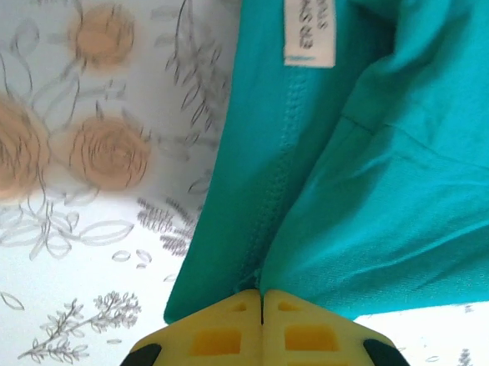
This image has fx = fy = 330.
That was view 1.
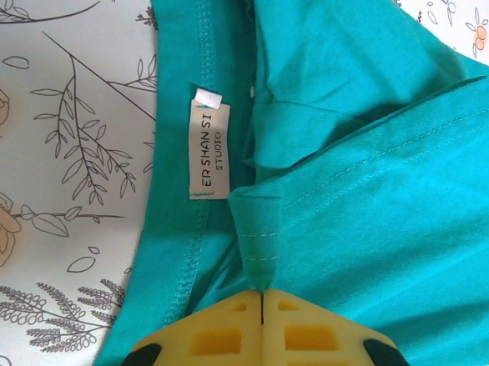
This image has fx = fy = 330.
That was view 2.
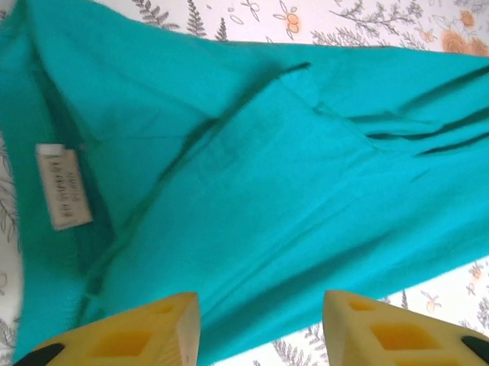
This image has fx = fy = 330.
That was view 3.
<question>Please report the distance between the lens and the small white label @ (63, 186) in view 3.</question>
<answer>16.0 centimeters</answer>
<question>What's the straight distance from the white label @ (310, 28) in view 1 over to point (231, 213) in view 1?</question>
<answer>6.7 centimeters</answer>
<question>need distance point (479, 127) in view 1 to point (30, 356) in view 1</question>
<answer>20.2 centimeters</answer>
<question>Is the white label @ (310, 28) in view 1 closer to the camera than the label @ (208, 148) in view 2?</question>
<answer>Yes</answer>
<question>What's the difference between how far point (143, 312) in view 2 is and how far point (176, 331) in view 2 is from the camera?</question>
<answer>5.3 centimeters</answer>
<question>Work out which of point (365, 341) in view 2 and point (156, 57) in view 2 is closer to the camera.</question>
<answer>Point (365, 341) in view 2</answer>
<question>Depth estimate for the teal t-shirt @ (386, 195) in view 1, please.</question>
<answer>11.5 centimeters</answer>
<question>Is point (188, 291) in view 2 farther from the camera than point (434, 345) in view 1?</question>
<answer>No</answer>
